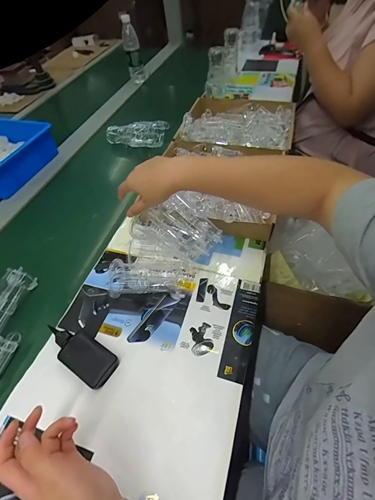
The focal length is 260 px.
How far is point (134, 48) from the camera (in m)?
1.091
